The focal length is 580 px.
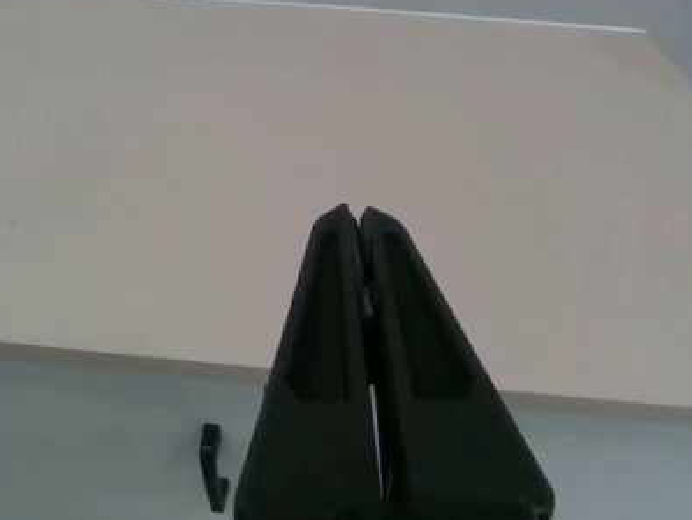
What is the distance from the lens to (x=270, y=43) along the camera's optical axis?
574 millimetres

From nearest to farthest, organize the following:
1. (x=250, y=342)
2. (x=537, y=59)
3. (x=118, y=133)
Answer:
(x=250, y=342) → (x=118, y=133) → (x=537, y=59)

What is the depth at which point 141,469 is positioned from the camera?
433 mm

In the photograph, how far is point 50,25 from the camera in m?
0.573

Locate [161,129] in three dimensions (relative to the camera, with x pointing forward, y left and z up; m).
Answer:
(0.451, 0.149, 0.105)

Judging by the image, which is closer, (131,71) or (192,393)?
(192,393)

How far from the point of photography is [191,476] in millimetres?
446

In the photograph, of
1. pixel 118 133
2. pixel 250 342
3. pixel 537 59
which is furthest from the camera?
pixel 537 59

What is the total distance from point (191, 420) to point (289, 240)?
14.0 centimetres

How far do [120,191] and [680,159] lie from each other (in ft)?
1.466

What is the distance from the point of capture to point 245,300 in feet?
1.110

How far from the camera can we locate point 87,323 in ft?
1.045

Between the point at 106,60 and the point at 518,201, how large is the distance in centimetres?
39.3

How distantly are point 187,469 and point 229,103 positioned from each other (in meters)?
0.300

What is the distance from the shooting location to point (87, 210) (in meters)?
0.378

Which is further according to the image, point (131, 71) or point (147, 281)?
point (131, 71)

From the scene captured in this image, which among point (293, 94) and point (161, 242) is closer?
point (161, 242)

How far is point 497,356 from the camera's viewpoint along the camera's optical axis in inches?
13.04

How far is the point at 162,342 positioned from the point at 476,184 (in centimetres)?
25.4

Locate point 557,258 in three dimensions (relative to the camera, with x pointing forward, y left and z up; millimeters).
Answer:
(387, -139, 1)

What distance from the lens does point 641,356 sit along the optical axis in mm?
343

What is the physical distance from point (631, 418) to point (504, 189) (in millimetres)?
177

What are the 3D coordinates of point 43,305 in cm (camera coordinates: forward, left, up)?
(32.3, 17.5, -2.6)
